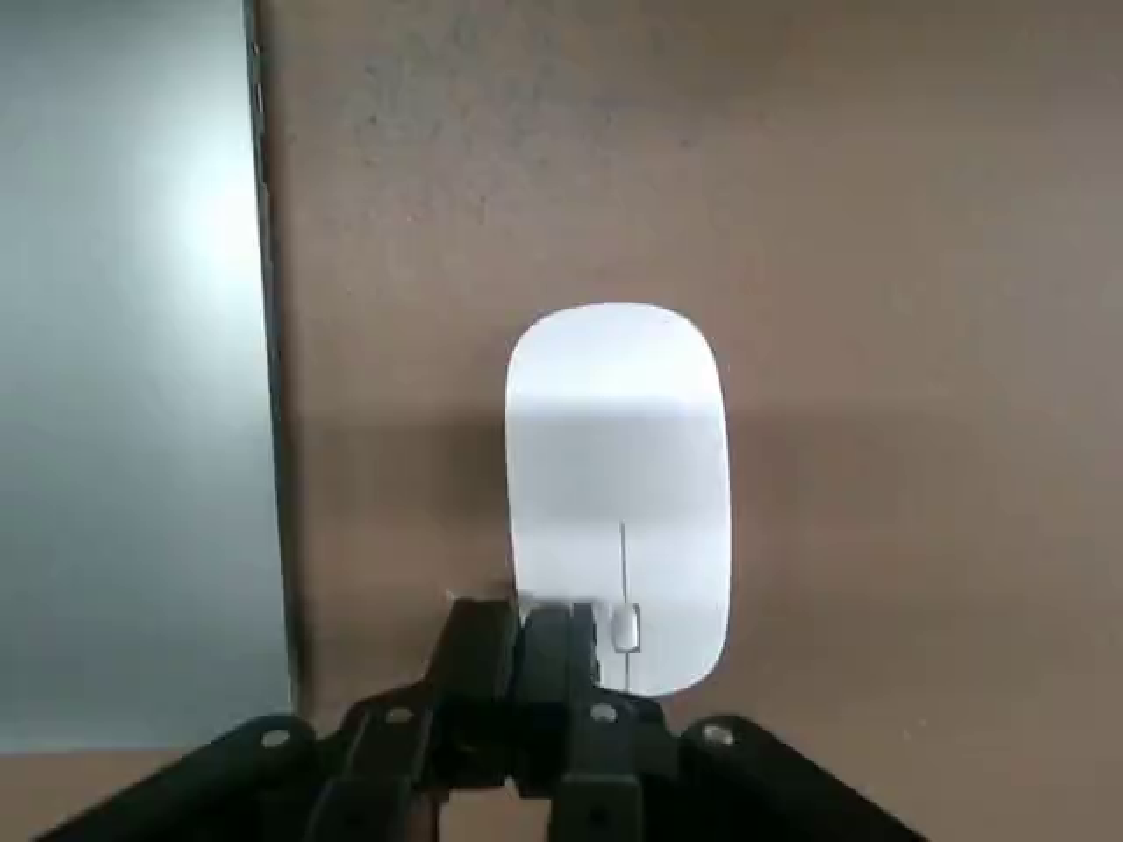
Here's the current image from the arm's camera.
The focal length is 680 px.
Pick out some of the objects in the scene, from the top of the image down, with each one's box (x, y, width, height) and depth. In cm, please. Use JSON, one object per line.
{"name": "silver laptop", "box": [0, 0, 291, 751], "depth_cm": 18.8}
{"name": "white computer mouse", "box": [505, 303, 227, 393], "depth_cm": 18.1}

